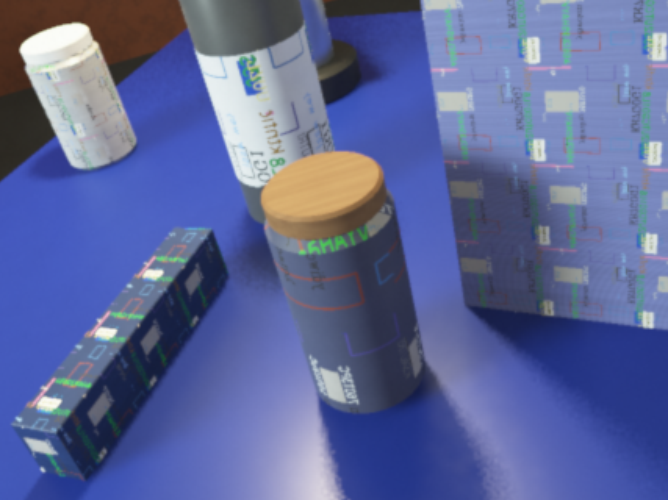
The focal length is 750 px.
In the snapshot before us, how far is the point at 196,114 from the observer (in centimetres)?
86.3

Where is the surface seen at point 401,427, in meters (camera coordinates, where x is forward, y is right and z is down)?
(0.443, 0.039, 0.104)

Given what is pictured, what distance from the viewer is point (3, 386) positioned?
54.7 centimetres

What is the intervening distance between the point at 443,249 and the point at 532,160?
0.517 feet

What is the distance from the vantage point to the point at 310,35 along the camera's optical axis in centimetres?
78.8

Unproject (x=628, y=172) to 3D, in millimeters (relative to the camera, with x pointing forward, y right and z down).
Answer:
(403, 158, -42)

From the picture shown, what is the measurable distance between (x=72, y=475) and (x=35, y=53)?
0.439 meters

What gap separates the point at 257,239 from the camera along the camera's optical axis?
2.070 ft

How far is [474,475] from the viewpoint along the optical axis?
16.00 inches

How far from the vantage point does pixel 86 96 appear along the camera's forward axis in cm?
75.2

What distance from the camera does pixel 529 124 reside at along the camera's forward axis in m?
0.409

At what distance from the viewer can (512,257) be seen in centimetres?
47.1

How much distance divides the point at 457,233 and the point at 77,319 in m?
0.311

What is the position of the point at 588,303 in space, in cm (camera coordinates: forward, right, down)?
(47.0, 15.9, 3.4)

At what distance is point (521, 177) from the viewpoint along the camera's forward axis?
43.2cm
